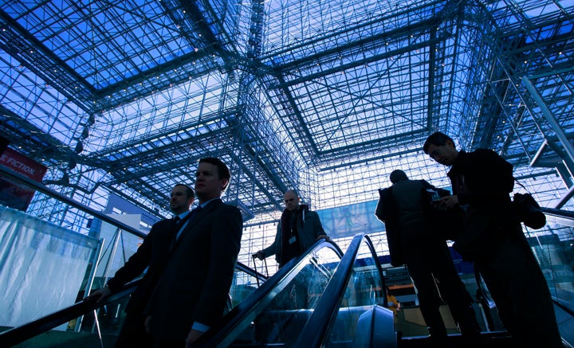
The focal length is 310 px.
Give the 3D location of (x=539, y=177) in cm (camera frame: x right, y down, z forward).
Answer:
(1585, 20, 1917)

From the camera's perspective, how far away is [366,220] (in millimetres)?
14961

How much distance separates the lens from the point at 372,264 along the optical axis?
3744 mm

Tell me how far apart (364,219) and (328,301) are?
46.7ft

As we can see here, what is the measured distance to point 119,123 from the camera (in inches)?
613

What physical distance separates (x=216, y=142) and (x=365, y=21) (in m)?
7.66

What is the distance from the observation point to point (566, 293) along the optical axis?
7.39 ft

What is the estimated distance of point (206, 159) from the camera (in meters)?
1.78

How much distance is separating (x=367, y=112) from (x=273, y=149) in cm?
557

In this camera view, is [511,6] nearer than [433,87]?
Yes

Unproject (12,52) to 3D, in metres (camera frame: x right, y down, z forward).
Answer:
(-10.57, -4.66, 11.74)

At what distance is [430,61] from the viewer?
511 inches

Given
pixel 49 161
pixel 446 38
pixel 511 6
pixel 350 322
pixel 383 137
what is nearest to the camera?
pixel 350 322

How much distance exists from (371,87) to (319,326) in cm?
1473

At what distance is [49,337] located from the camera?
1.97m

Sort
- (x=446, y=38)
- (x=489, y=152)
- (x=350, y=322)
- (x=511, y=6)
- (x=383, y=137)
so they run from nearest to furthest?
(x=489, y=152), (x=350, y=322), (x=511, y=6), (x=446, y=38), (x=383, y=137)

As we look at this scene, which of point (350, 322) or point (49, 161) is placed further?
point (49, 161)

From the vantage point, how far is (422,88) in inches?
587

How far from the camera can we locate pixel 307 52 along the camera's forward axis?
12508mm

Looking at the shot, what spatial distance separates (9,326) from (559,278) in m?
4.13

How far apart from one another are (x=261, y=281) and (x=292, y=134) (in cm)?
1398

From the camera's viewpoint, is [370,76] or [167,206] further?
[167,206]

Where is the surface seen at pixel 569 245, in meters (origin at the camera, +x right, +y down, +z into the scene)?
(2.07, 0.52, 2.23)
